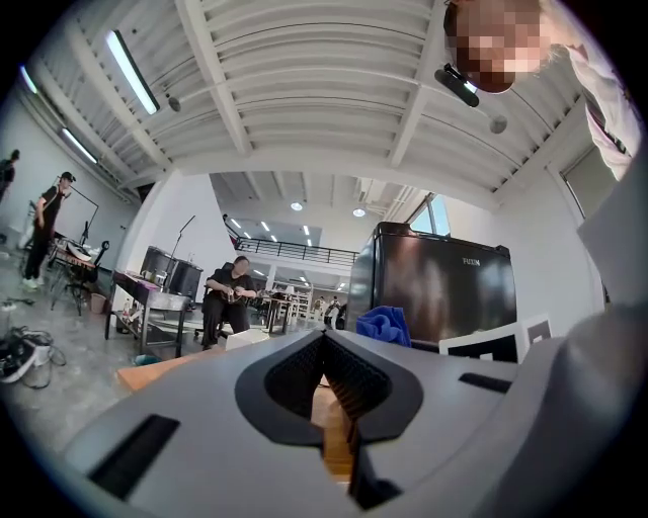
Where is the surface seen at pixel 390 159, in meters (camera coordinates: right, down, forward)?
(0.813, -1.174, 1.585)

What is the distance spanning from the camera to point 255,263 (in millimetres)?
5355

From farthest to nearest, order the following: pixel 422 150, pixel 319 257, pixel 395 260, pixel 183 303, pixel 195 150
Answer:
pixel 319 257, pixel 195 150, pixel 422 150, pixel 183 303, pixel 395 260

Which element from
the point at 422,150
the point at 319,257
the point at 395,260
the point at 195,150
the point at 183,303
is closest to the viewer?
the point at 395,260

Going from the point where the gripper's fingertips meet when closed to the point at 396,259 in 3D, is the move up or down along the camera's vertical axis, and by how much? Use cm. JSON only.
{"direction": "up", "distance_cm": 4.7}

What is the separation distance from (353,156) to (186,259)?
3.809 m

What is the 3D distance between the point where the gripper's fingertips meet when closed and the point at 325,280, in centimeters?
521.0

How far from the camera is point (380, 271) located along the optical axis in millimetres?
268

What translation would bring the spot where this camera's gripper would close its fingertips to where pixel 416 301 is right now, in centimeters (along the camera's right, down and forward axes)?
(15.7, 2.7, 12.9)

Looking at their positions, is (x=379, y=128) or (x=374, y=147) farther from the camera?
(x=374, y=147)

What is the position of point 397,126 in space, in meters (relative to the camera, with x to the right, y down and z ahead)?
(0.819, -1.428, 1.290)

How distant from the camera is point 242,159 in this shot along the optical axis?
1.757 meters

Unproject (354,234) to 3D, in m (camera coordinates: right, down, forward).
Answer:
(1.126, -0.780, 5.311)

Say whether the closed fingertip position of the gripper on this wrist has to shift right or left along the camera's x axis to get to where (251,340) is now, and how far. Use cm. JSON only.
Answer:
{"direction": "left", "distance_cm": 34.8}

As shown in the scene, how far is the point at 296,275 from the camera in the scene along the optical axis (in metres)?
5.353

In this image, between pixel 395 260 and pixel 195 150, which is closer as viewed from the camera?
pixel 395 260

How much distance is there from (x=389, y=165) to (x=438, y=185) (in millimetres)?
731

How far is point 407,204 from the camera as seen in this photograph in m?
4.988

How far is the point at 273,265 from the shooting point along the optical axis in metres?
5.283

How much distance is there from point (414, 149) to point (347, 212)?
394.5 centimetres

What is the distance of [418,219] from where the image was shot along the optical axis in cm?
483.7

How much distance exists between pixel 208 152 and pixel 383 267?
9.602 ft

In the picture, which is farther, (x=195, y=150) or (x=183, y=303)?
(x=195, y=150)

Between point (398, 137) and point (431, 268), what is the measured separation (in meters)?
1.782

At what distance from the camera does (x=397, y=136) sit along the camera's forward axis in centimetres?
133.0

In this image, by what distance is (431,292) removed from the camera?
0.241 meters
